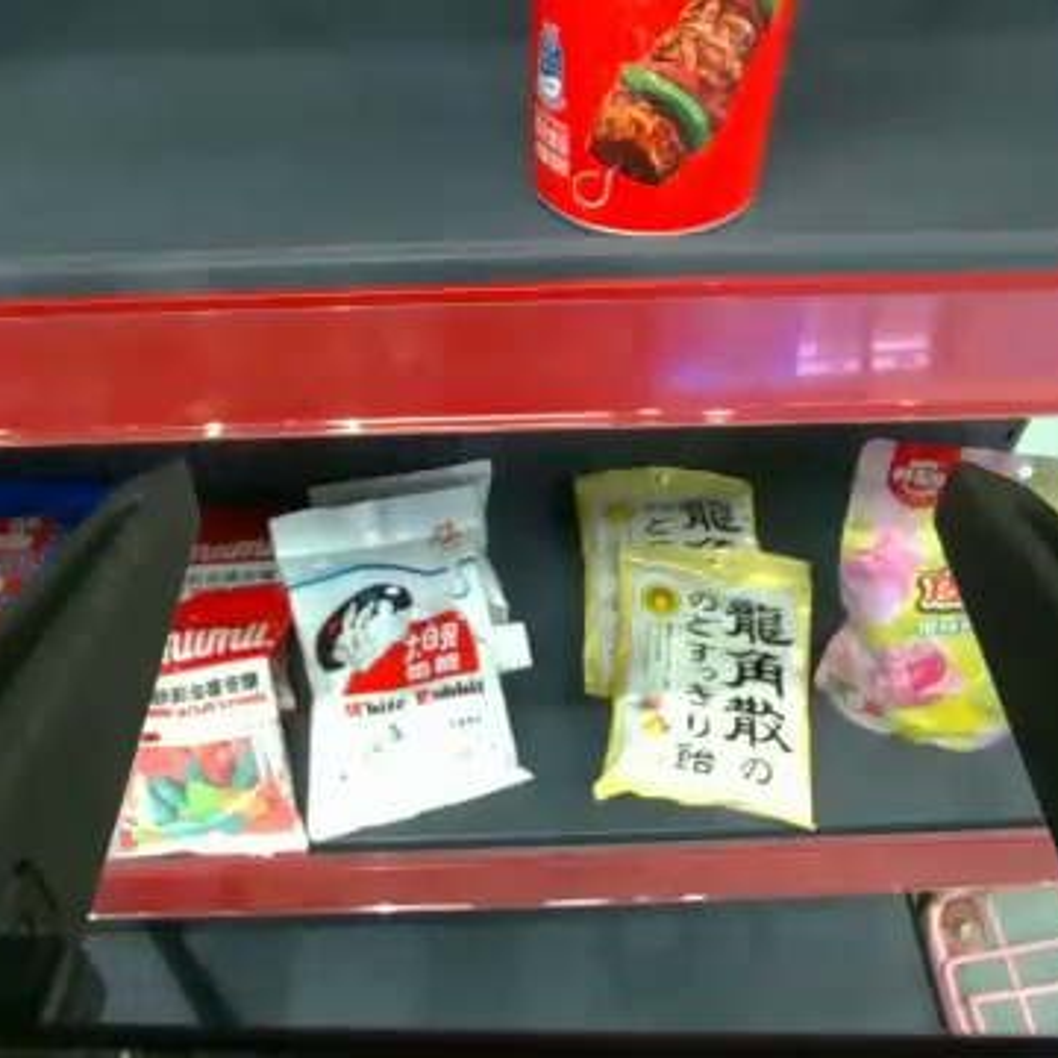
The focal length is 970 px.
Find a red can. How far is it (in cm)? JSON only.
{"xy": [656, 69], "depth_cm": 22.8}
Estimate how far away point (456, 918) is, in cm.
94.3
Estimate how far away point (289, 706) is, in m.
0.62
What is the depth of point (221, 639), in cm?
62.3
